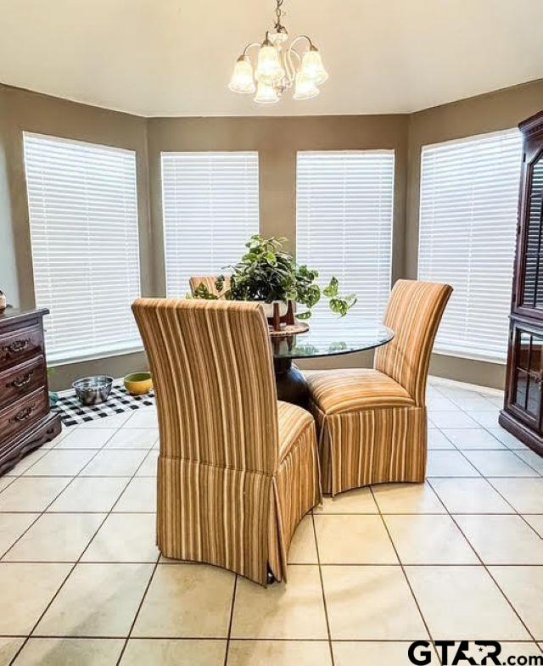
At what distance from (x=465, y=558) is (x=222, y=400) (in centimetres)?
117

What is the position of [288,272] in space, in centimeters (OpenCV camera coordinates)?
(9, -31, 232)

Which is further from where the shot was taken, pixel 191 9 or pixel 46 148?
pixel 46 148

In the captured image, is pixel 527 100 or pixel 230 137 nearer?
pixel 527 100

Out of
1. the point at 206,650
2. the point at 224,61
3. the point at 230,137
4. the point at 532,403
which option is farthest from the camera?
the point at 230,137

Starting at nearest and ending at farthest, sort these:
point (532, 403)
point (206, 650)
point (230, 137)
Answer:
point (206, 650) < point (532, 403) < point (230, 137)

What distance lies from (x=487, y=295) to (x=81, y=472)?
3.31 metres

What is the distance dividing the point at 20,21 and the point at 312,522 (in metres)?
3.35

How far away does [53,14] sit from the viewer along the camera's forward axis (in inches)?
109

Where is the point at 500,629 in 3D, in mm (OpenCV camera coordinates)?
(740, 958, 1455)

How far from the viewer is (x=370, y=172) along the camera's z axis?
410cm

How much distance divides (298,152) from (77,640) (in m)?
3.79

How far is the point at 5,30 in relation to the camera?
2791mm

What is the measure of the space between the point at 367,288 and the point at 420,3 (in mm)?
2191

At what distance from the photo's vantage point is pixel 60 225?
367 cm

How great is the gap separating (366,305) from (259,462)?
2.94m

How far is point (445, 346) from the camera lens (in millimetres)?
4070

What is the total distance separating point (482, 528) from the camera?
199 centimetres

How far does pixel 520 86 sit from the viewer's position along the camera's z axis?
11.1 feet

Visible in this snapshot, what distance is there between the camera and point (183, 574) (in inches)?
67.6

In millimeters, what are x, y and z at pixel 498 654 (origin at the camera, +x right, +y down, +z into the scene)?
(691, 978, 1368)

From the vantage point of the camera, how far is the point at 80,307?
3867 millimetres

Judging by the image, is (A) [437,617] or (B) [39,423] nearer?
(A) [437,617]
